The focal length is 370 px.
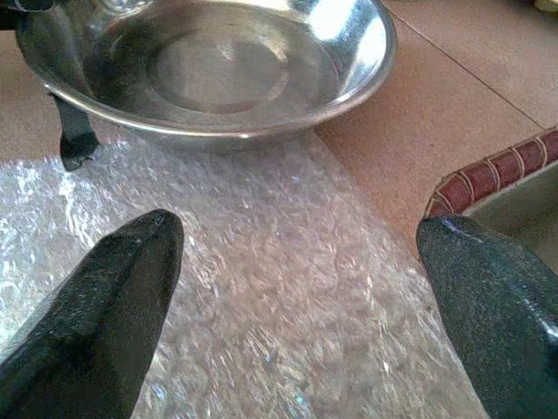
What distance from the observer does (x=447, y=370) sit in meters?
0.11

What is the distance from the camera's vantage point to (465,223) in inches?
3.40

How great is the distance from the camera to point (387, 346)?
0.365ft

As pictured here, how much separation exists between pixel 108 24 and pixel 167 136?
113 millimetres

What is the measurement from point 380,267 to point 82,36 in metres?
0.18

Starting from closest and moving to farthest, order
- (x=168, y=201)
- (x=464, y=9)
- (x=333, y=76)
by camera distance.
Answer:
(x=168, y=201)
(x=333, y=76)
(x=464, y=9)

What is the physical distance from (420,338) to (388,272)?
24 mm

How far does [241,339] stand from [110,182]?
83mm

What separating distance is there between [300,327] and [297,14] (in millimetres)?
198

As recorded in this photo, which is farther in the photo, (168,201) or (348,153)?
(348,153)

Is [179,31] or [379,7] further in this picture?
[179,31]

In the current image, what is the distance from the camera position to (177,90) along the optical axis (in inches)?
7.80

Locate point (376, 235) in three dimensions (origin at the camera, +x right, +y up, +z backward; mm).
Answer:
(36, -10, -137)

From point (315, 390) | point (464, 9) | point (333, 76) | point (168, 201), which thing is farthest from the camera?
point (464, 9)

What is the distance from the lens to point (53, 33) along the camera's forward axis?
16.3 cm

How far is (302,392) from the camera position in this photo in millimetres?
103

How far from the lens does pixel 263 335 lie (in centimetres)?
11.2

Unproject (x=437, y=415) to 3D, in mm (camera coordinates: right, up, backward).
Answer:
(43, -56, -101)

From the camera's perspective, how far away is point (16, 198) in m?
0.14

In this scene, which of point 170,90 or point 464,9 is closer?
point 170,90

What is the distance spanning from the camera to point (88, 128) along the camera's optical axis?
0.16 meters

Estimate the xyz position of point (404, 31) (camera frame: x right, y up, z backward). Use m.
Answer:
(0.090, 0.128, -0.262)
